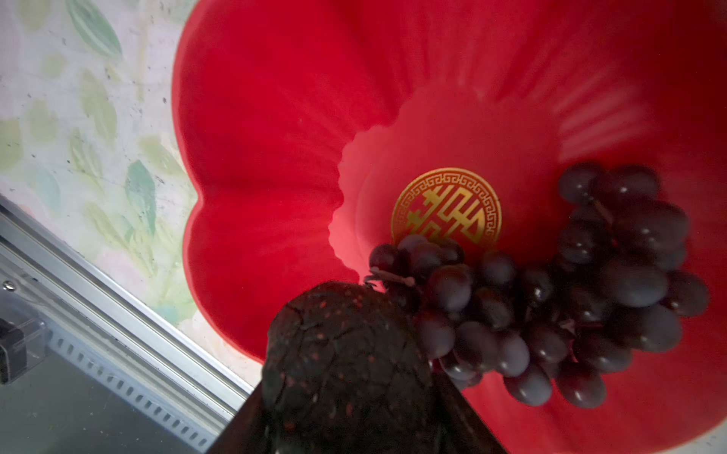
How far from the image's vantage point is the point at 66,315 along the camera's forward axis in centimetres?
22.7

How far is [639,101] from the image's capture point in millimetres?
97

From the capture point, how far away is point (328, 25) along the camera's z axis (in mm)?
96

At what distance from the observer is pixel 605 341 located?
106 millimetres

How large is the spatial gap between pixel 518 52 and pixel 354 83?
2.67 inches

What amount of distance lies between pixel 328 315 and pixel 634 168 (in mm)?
126

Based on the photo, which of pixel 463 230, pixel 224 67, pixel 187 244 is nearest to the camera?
pixel 224 67

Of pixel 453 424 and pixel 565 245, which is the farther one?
pixel 565 245

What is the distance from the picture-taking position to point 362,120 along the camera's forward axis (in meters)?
0.129

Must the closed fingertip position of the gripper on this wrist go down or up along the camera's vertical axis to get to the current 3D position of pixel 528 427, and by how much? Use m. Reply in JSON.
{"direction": "down", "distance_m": 0.045}

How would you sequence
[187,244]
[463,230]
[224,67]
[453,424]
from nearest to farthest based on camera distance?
[453,424] < [224,67] < [187,244] < [463,230]

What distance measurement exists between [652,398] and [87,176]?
33.8cm

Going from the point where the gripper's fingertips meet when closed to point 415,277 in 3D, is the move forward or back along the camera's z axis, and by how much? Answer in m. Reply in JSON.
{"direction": "forward", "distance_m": 0.026}

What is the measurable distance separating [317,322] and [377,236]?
90 millimetres

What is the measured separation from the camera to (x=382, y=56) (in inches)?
4.31

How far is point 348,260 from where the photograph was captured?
0.540 feet

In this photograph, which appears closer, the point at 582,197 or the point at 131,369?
the point at 582,197

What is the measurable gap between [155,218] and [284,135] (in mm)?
122

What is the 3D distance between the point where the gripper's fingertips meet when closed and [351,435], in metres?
0.036

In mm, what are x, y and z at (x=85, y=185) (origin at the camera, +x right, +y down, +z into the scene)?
(-188, -37, 176)

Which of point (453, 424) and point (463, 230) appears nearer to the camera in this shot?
point (453, 424)

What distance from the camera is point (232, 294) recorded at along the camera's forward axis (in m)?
0.137

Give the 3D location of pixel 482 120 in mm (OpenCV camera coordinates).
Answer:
(61, -55, 123)

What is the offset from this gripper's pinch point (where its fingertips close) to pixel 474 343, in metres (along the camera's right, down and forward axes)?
(0.048, -0.012, 0.007)

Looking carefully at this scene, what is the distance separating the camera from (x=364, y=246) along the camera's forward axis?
0.158m

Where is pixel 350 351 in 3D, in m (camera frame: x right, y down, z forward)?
(-0.001, 0.027, 0.067)

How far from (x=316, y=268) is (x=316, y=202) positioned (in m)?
0.039
